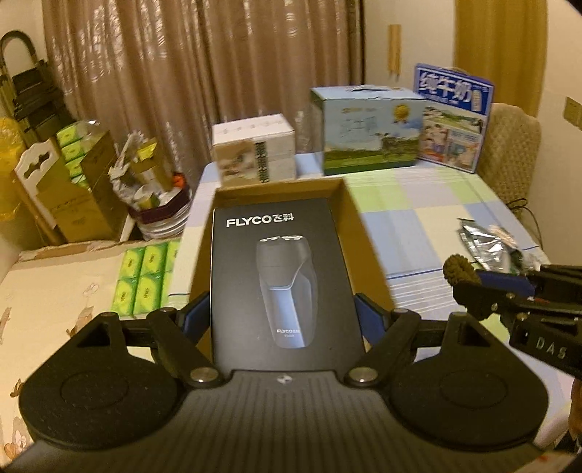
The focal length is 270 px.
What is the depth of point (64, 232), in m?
0.906
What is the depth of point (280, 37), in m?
1.193
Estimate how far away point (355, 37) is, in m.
1.150
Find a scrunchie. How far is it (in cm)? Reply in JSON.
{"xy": [459, 270], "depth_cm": 16.0}
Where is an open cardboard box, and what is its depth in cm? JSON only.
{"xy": [349, 218], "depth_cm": 40.8}
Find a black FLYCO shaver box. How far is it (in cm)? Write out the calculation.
Pixel: (284, 269)
Opposite edges: (210, 295), (350, 286)
Span in pixels = sqrt((350 - 210)**2 + (295 - 286)**2) = 140 px
Real span ~ 7.3 cm
Distance from the camera = focal length * real span / span in pixels = 270 * 7.3 / 140 = 14.1 cm
